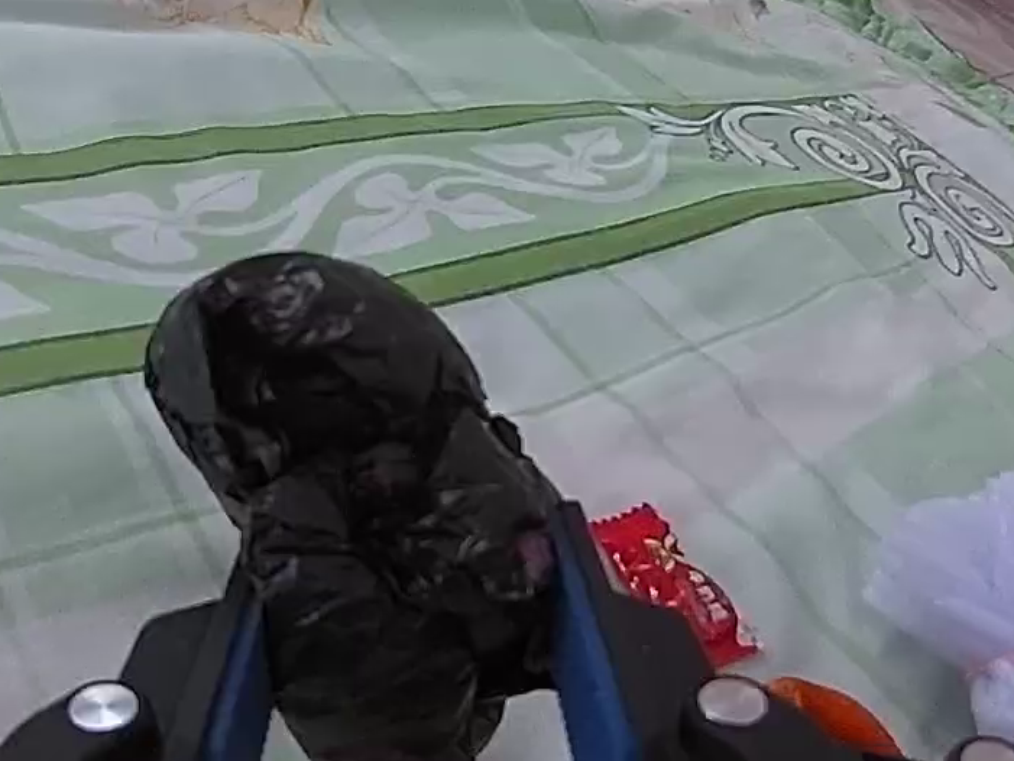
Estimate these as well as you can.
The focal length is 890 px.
Input: Looking at the black plastic bag, how wide is it?
Output: roughly 3.9 cm
Input: Which has the larger distance to the camera, the small red wrapper or the black plastic bag?
Output: the small red wrapper
Input: From the camera, how far is the green bedspread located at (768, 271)?
Output: roughly 32.8 cm
